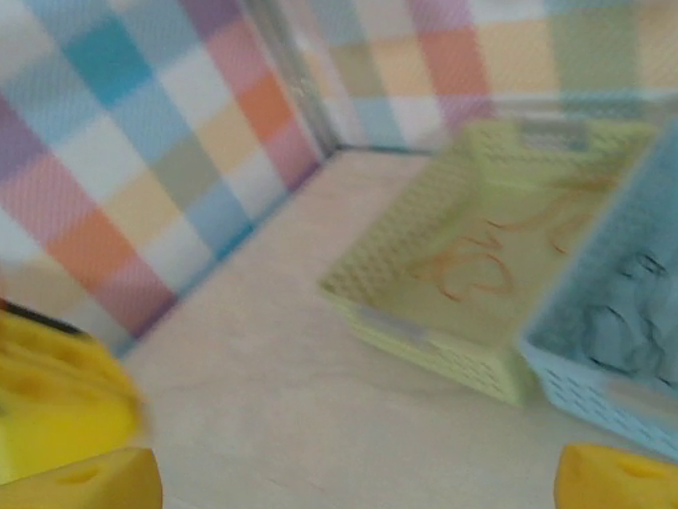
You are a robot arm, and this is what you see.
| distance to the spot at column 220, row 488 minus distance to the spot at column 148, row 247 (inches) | -11.5 |
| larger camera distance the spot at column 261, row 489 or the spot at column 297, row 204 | spot at column 297, row 204 |
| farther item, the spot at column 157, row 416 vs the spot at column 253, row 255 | spot at column 253, row 255 |
